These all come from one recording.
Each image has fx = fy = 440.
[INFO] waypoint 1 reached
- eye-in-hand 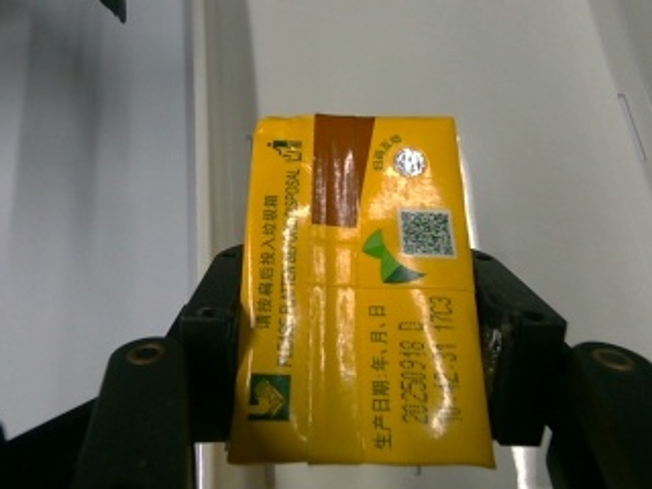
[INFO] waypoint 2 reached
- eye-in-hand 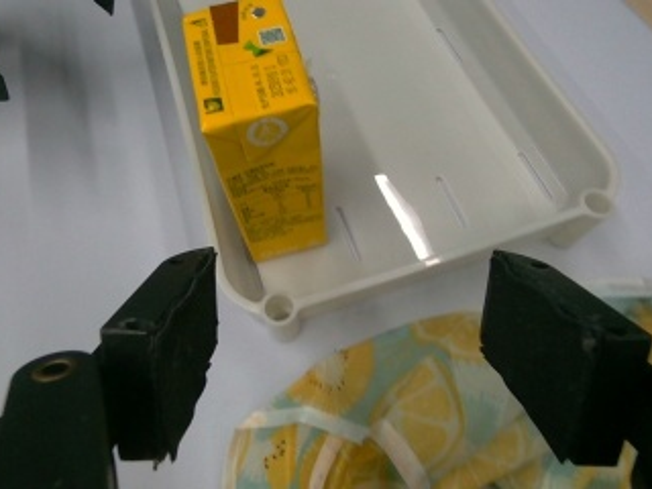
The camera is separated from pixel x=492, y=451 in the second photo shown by 16.1 cm.
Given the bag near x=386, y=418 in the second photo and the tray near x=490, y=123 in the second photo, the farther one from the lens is the tray.
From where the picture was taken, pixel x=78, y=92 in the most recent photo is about 29.5 cm away.
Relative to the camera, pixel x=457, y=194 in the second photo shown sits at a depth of 25.6 cm.
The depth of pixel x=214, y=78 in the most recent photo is 15.6 cm.
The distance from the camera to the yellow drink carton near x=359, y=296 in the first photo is 7.8 cm.
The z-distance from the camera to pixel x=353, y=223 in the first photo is 8.3 cm.
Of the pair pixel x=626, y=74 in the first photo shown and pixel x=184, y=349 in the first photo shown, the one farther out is pixel x=626, y=74 in the first photo shown.
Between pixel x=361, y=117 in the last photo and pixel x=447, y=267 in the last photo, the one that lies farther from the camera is pixel x=361, y=117 in the last photo.
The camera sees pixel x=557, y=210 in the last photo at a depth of 25.1 cm.
